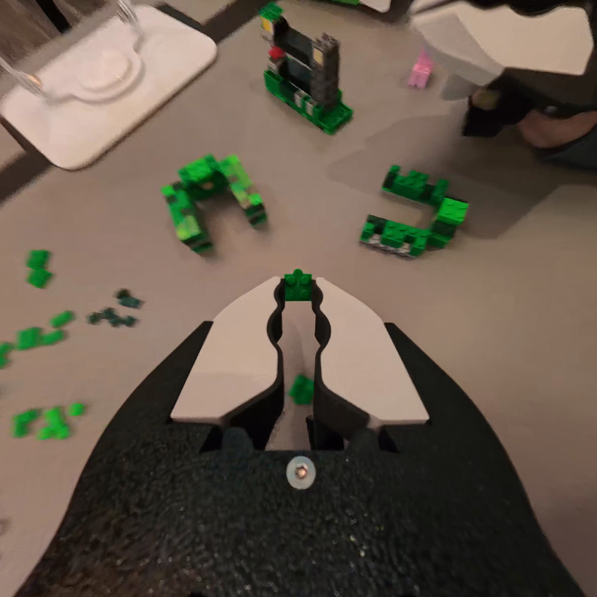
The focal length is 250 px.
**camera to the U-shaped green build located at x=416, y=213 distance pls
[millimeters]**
Its depth is about 212 mm.

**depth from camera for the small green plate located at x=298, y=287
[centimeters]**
Roughly 14.3 cm from the viewpoint.

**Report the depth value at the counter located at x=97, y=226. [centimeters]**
Its depth is about 23.7 cm.

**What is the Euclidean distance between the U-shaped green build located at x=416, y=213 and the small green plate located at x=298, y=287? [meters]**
Close to 0.139 m.

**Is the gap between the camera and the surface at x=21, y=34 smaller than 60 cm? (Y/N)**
N

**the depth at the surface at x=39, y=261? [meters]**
About 0.226 m from the camera.

